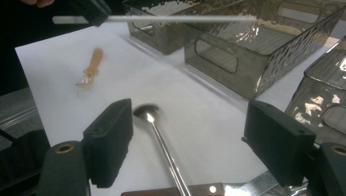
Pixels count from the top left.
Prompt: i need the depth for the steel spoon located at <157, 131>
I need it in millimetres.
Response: 223 millimetres.

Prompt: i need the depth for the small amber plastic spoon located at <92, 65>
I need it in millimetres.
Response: 349 millimetres.

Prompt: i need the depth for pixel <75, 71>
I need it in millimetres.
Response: 342 millimetres.

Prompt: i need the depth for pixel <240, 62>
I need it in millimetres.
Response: 235 millimetres.

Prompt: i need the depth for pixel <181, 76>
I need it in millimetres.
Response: 312 millimetres.

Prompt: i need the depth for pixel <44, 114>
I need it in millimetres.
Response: 265 millimetres.

